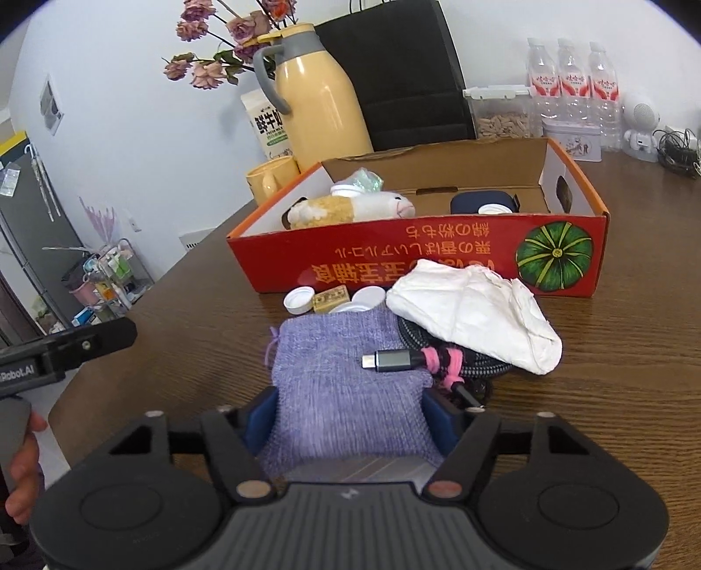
between the spot at x=278, y=235 and the spot at x=419, y=59 which is further from camera -> spot at x=419, y=59
between the spot at x=94, y=176 and the spot at x=162, y=393 which is further from camera -> spot at x=94, y=176
between the spot at x=575, y=141 and the spot at x=320, y=241 which is further from camera -> spot at x=575, y=141
Would you say the spot at x=446, y=345 lies more than 40cm from where the camera is? -> No.
